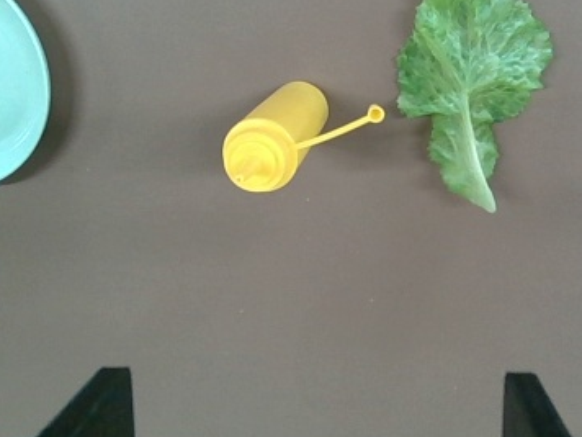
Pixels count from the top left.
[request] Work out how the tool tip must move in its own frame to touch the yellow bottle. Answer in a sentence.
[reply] I can touch the yellow bottle with my fingertips by moving 1.7 inches left, 1.6 inches up and 8.6 inches forward.
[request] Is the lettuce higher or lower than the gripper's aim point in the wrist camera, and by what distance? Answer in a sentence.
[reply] Looking through the wrist camera, the vertical separation between the gripper's forward line and the lettuce is 3.9 inches up.
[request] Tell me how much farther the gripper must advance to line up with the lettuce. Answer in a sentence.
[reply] The remaining forward travel before the fingers are even with the lettuce is 13.0 inches.
